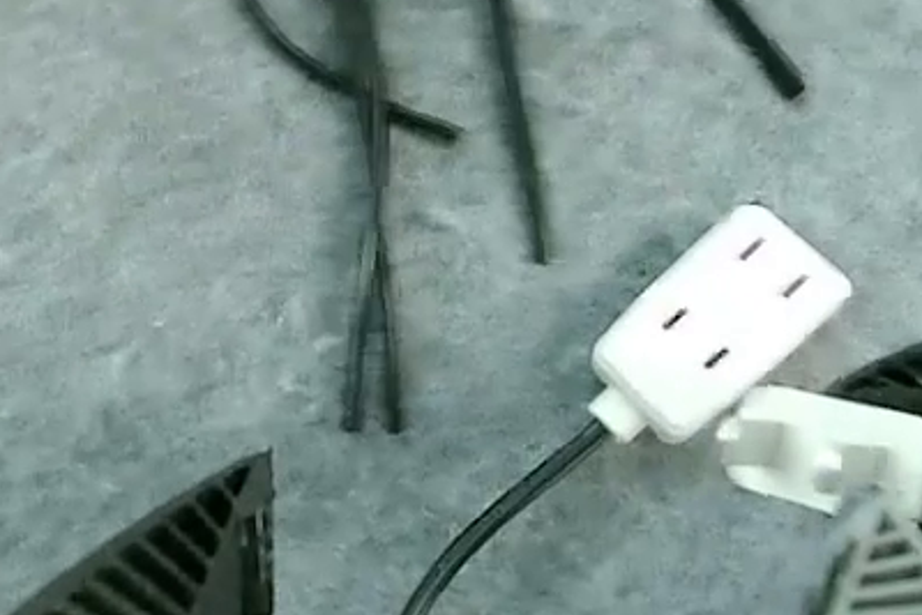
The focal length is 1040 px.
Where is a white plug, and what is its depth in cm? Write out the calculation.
Position in the image: (752, 289)
Endpoints: (607, 427), (803, 242)
Size in the image = √((803 - 607)² + (427 - 242)²) = 270 px
True size ≈ 5.6 cm
Depth = focal length · true size / size in the image = 1040 · 5.6 / 270 = 21.6 cm
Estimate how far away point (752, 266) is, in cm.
21.9
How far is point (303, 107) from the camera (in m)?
0.256
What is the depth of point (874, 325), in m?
0.232
